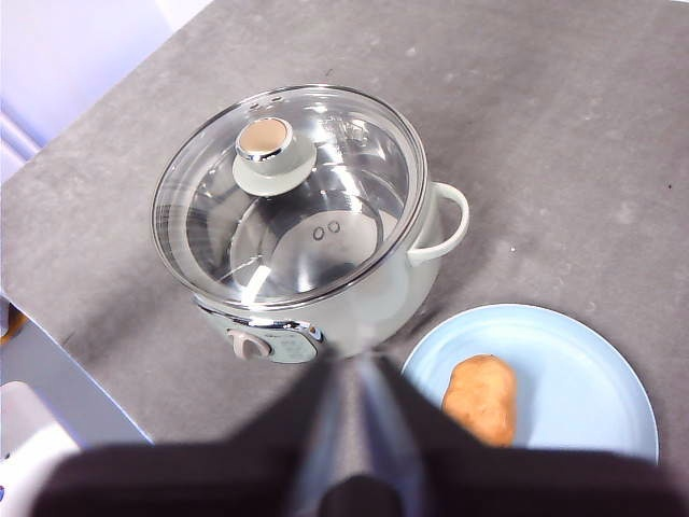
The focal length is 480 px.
* **the point at 322,16 range from camera:** 781mm.
* **sensor-to-point at 312,201 distance:** 529mm.
* **measured depth of the point at 444,390:** 428mm.
* **the point at 430,164 vs the point at 538,249 nearer:** The point at 538,249.
* **estimated 3D distance, the point at 430,164 to the point at 209,147:** 255mm.
* **sensor-to-point at 209,147 distance:** 455mm.
* **estimated depth of the point at 158,248:** 413mm.
